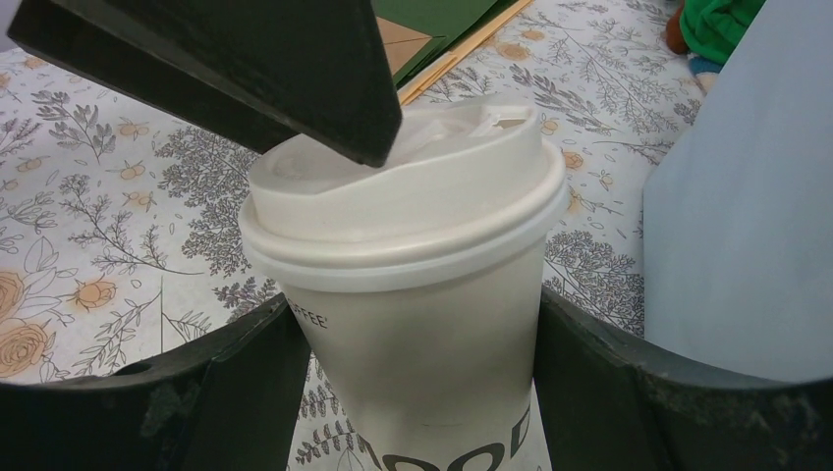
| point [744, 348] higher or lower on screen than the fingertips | lower |
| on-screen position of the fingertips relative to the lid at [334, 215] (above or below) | below |
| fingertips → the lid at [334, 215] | 7.2 centimetres |
